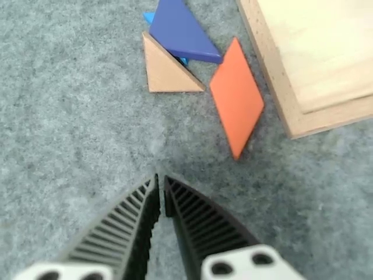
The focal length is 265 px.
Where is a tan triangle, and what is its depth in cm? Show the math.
Location: (166, 72)
Endpoints: (149, 88), (175, 59)
Apparent span = sqrt((175 - 149)^2 + (88 - 59)^2) = 39 px
Real span ≈ 2.2 cm
Distance = focal length * real span / apparent span = 265 * 2.2 / 39 = 14.9 cm
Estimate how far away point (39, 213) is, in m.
0.146
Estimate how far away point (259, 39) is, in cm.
14.6
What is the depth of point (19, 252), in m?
0.143
